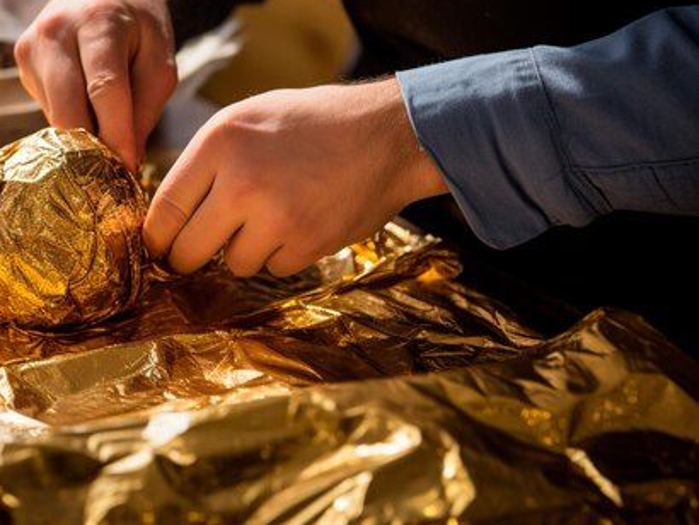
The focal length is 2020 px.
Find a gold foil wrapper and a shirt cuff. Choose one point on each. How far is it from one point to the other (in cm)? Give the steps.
Gold foil wrapper: at (50, 234), depth: about 96.4 cm
Shirt cuff: at (493, 144), depth: about 91.2 cm
Difference in the image plane: about 20.7 cm
Depth difference = 96.4 - 91.2 = 5.2 cm
Straight-line distance = sqrt(difference in the image plane^2 + depth difference^2) = sqrt(20.7^2 + 5.2^2) = 21.3 cm
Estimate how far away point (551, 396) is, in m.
0.838
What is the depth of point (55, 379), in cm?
89.2
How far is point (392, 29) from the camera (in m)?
1.159
